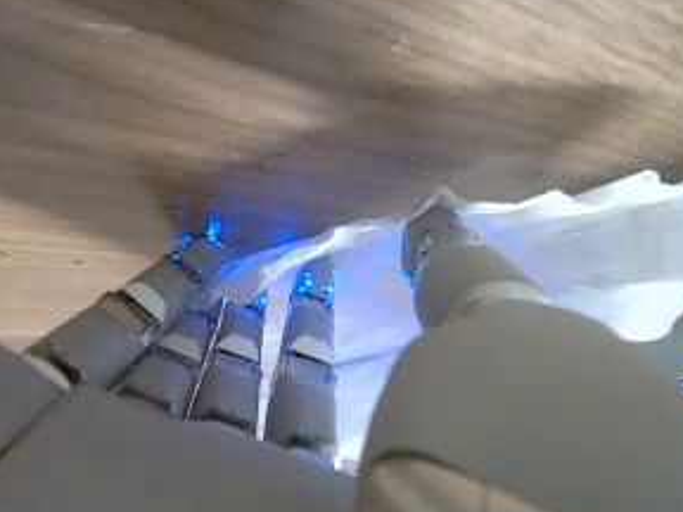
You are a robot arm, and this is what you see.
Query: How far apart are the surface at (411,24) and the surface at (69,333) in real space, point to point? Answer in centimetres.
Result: 8.0 centimetres
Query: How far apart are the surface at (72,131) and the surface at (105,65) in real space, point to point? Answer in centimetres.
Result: 1.9 centimetres
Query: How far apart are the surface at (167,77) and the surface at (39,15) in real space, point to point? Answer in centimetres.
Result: 2.3 centimetres
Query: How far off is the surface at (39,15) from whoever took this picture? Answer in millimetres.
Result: 83 millimetres
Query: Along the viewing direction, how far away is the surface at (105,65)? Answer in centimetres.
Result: 9.3 centimetres
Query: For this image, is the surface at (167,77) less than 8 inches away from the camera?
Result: yep
